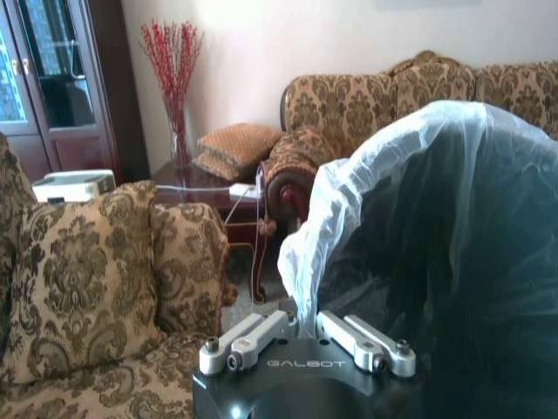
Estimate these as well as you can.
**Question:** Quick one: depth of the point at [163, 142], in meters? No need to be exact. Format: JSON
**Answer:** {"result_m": 2.26}

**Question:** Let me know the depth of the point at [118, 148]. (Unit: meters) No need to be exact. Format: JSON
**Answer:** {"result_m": 1.88}

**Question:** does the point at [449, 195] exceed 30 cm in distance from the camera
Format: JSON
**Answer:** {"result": false}

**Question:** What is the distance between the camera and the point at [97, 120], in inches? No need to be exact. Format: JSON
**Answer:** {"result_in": 71}

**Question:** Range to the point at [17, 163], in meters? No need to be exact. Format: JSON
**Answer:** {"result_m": 0.94}

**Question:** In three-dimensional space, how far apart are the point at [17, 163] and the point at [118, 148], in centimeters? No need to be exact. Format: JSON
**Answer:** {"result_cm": 98}

